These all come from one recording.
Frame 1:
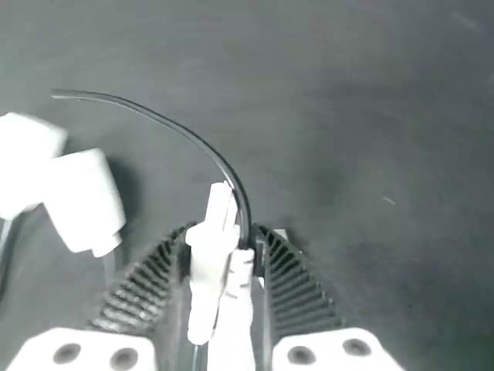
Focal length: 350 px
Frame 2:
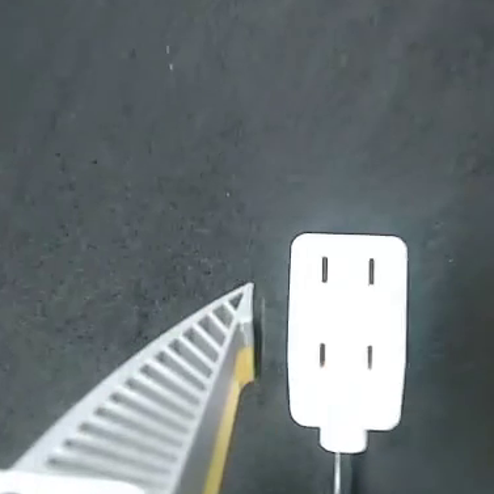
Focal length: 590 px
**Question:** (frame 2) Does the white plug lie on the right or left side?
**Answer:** Right.

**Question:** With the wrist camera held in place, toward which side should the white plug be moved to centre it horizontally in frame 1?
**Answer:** Right.

